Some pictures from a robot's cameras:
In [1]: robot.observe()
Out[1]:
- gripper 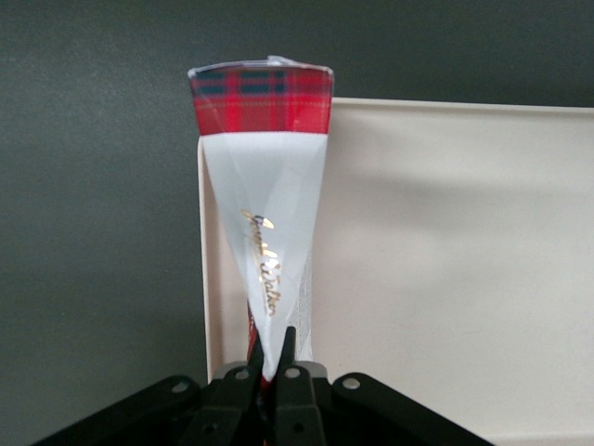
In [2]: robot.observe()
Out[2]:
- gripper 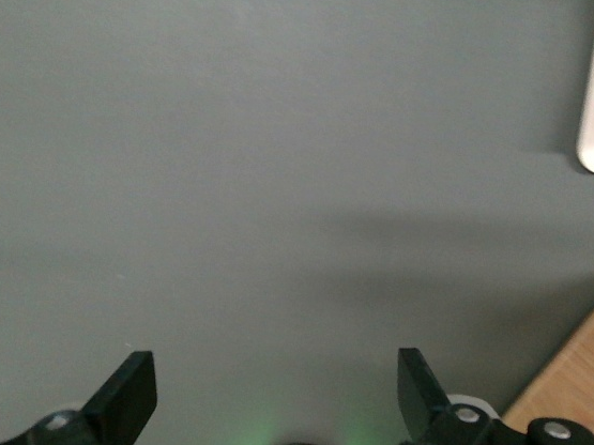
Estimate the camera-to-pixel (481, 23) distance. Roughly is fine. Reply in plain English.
The z-distance from the camera to pixel (481, 23) is 47 cm.
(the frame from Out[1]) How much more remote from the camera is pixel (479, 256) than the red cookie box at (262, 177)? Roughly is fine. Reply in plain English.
The depth of pixel (479, 256) exceeds that of the red cookie box at (262, 177) by 13 cm.
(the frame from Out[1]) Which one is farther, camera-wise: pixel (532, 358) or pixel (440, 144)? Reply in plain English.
Between pixel (532, 358) and pixel (440, 144), the more distant from the lens is pixel (532, 358).
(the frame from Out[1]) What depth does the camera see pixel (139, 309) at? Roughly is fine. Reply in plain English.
In camera coordinates, pixel (139, 309) has a depth of 25 cm.
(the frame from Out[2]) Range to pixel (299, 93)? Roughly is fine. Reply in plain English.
From the lens, pixel (299, 93) is about 50 cm away.
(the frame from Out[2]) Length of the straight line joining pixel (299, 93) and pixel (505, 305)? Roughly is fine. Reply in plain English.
Straight-line distance, pixel (299, 93) to pixel (505, 305): 40 cm.
